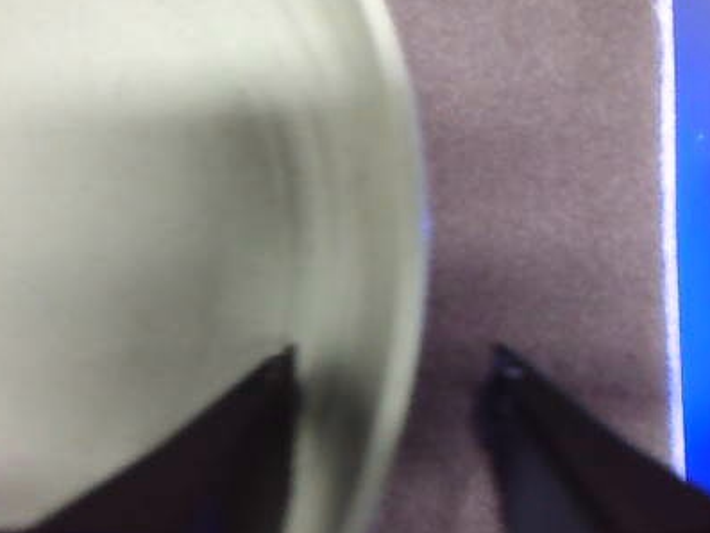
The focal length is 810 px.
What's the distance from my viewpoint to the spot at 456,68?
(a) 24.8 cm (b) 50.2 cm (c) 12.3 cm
(a) 24.8 cm
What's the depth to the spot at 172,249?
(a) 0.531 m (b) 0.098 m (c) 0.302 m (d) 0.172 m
(d) 0.172 m
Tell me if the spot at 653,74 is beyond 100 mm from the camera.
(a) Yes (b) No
(a) Yes
